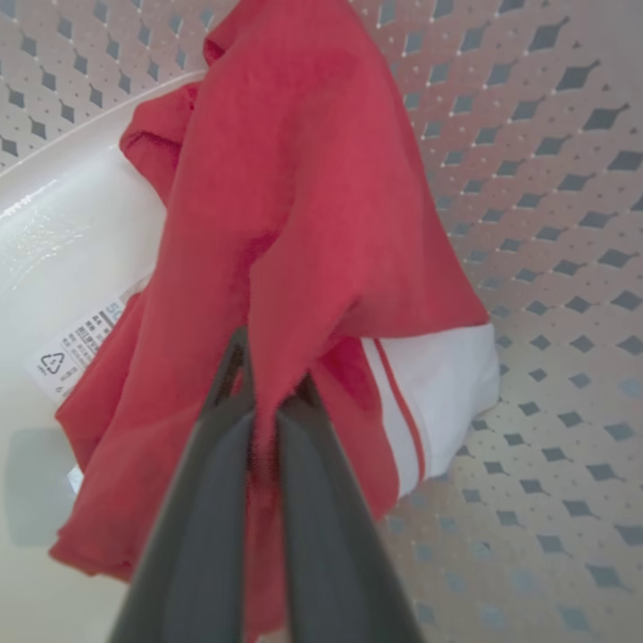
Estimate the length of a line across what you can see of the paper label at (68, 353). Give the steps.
True size ≈ 4.9 cm
Opposite edges: (41, 386), (116, 296)
Apparent size = √((116 - 41)² + (386 - 296)²) = 117 px
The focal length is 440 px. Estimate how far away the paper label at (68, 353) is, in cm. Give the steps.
Depth = focal length · true size / apparent size = 440 · 4.9 / 117 = 18.4 cm
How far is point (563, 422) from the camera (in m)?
0.130
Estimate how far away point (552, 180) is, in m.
0.117
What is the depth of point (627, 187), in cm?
10.3
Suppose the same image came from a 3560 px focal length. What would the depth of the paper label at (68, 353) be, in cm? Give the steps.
Depth = focal length · true size / apparent size = 3560 · 4.9 / 117 = 149.1 cm
